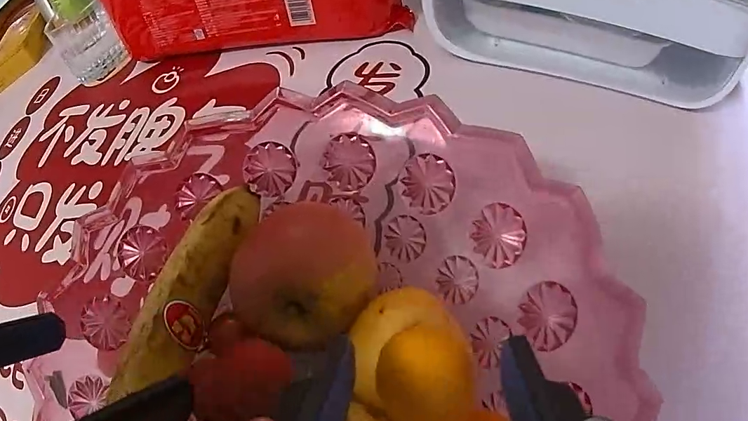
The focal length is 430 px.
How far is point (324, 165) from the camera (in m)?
0.216
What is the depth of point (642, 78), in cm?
28.9
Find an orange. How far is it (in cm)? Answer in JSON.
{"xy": [423, 374], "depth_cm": 12.6}
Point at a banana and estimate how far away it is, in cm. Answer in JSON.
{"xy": [170, 327], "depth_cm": 16.5}
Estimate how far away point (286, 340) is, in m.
0.175
